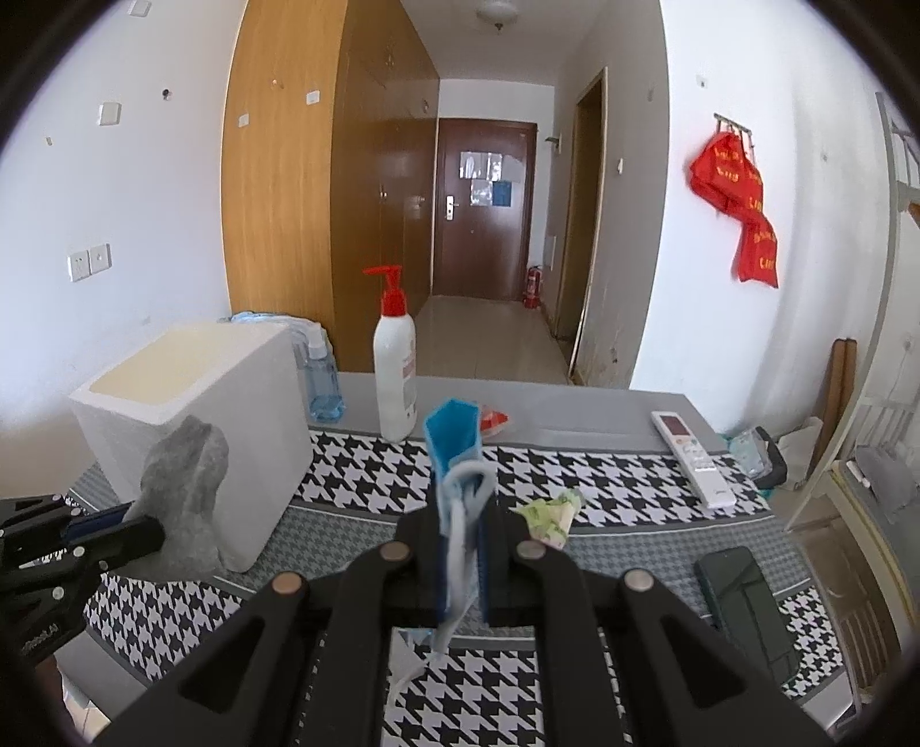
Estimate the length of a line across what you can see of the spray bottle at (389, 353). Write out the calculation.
True span ≈ 4.5 cm
Opposite edges: (373, 355), (415, 351)
Span in the image = √((415 − 373)² + (355 − 351)²) = 42 px
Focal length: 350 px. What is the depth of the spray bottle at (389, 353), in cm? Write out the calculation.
Distance from the camera = focal length × true span / span in the image = 350 × 4.5 / 42 = 37.5 cm
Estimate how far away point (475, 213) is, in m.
3.39
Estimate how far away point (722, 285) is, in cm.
108.3
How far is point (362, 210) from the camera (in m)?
1.54
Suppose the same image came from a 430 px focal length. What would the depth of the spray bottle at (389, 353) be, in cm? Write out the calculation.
Distance from the camera = focal length × true span / span in the image = 430 × 4.5 / 42 = 46.1 cm
